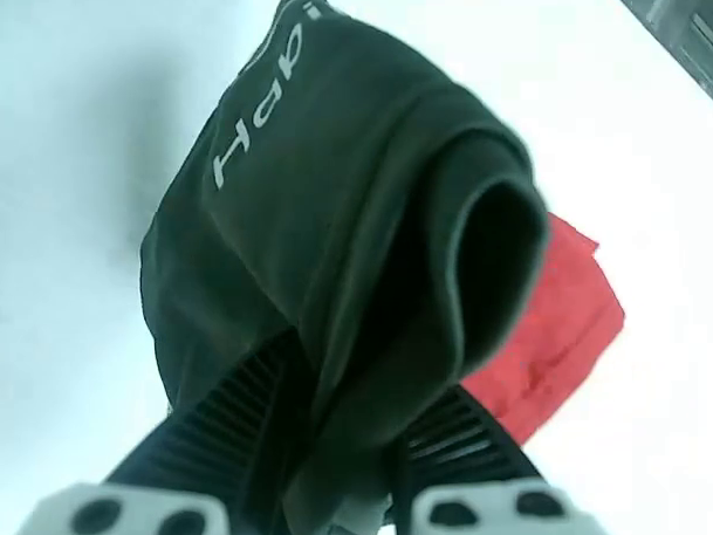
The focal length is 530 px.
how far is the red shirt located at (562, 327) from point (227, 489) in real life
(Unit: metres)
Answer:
~0.304 metres
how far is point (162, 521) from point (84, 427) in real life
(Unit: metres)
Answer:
~0.223 metres
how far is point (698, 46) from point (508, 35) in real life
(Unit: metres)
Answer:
~1.321 metres
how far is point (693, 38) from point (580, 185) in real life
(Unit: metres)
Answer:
~1.295 metres
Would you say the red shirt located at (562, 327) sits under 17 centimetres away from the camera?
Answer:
no
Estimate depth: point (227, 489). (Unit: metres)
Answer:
~0.083 metres
